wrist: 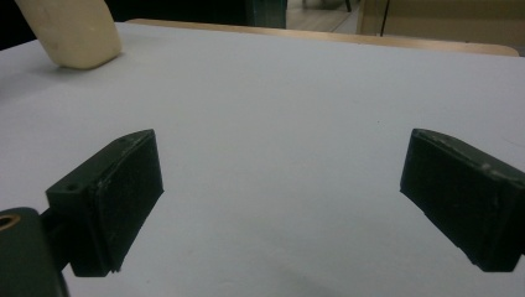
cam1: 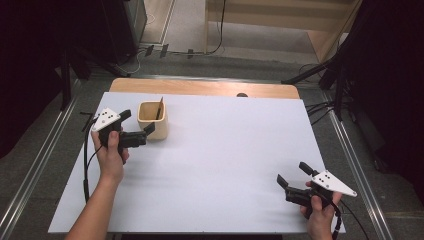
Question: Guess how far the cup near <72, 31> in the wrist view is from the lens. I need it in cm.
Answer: 35.3

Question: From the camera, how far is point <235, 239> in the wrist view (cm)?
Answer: 16.1

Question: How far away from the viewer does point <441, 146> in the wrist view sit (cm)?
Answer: 7.9

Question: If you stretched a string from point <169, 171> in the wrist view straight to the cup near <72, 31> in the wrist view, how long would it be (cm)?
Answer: 28.6

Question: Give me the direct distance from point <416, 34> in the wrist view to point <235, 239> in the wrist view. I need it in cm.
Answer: 158.8

